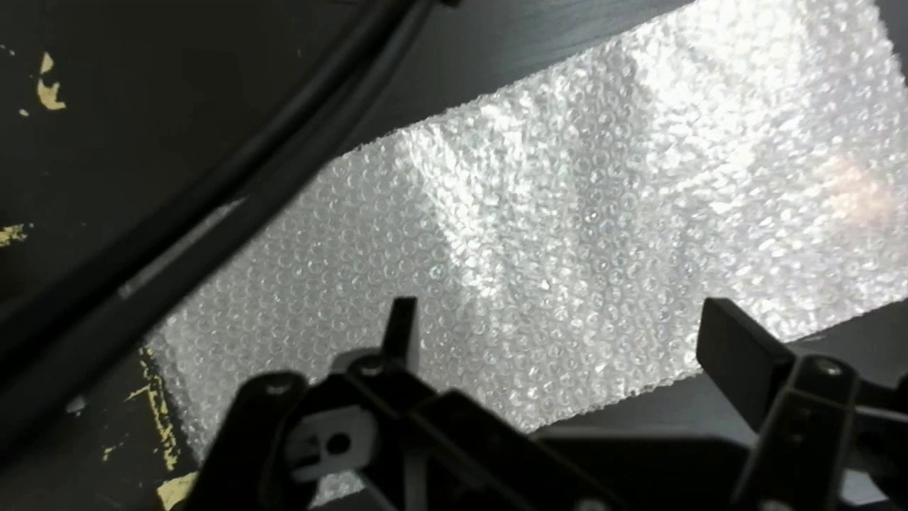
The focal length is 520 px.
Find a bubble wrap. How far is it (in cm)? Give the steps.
Position in the image: (676, 172)
Endpoints: (487, 96), (596, 407)
Apparent size = sqrt((596 - 487)**2 + (407 - 96)**2) = 330 px
Actual size ~ 21.7 cm
Depth = focal length * actual size / apparent size = 520 * 21.7 / 330 = 34.2 cm
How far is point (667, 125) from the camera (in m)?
0.329
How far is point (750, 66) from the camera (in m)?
0.328
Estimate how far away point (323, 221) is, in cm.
35.2
